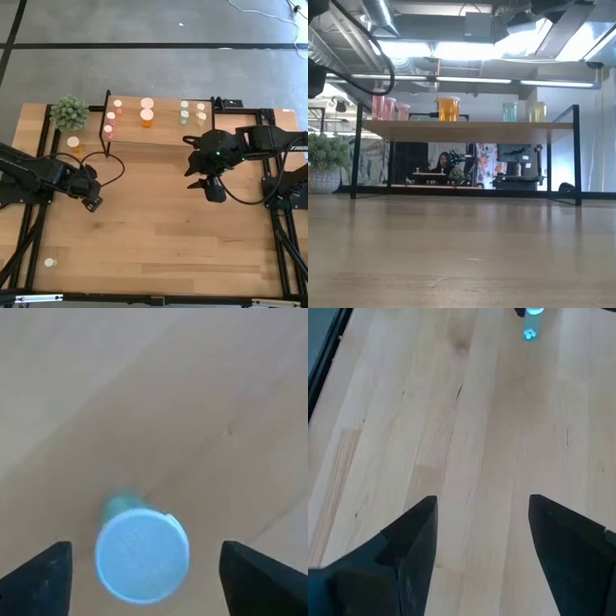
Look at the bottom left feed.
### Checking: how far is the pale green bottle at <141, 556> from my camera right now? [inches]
Roughly 4.0 inches

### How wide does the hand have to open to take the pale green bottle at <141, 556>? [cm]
Roughly 2.7 centimeters

